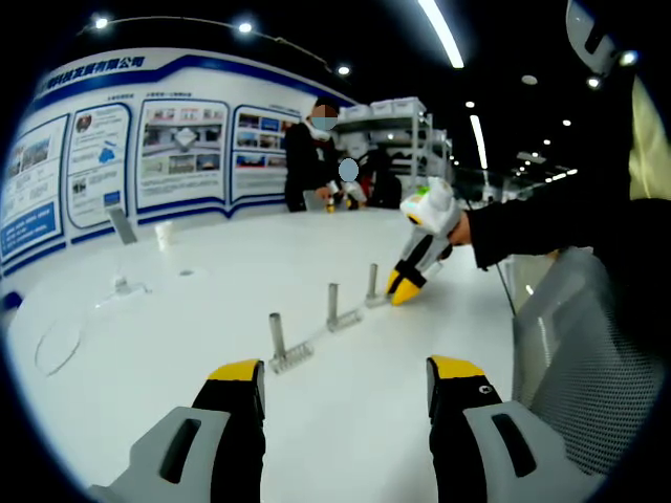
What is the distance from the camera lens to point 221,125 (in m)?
1.676

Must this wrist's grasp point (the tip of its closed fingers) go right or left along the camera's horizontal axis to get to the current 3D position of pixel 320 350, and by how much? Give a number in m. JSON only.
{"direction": "left", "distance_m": 0.028}

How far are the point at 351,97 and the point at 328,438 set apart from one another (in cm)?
399.6

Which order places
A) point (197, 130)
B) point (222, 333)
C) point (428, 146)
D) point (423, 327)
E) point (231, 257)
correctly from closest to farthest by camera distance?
point (222, 333) → point (423, 327) → point (231, 257) → point (197, 130) → point (428, 146)

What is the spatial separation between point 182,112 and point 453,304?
2.363m

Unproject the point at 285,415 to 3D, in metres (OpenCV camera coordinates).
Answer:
(-0.048, 0.136, 0.152)

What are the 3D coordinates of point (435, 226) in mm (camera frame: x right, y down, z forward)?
(133, -43, 293)

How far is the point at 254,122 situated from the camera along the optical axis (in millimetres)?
1944

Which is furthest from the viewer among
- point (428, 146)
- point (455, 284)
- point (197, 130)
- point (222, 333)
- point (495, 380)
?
point (428, 146)

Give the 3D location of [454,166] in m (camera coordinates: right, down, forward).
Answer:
(2.206, -1.789, 3.689)

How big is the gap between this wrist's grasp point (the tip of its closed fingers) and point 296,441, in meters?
0.096

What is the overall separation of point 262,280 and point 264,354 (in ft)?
0.680

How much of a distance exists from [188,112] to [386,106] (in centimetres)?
211.0

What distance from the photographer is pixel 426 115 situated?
7.284 ft

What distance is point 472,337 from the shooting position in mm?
255

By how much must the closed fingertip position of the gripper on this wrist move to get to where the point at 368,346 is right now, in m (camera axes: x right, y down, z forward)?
(0.029, 0.048, 0.135)

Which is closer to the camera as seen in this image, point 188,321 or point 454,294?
point 188,321

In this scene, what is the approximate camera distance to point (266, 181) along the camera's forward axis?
233.3 cm

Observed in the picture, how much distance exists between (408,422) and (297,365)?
12.9cm

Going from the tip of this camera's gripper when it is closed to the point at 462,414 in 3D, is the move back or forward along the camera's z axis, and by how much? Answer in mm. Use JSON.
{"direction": "back", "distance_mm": 62}

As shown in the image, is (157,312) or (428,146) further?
(428,146)

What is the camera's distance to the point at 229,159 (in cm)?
188.1

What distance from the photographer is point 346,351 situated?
24.1 centimetres

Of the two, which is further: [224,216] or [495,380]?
[224,216]

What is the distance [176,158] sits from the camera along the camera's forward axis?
4.738 ft

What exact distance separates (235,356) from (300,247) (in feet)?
1.442

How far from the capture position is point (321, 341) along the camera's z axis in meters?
0.256
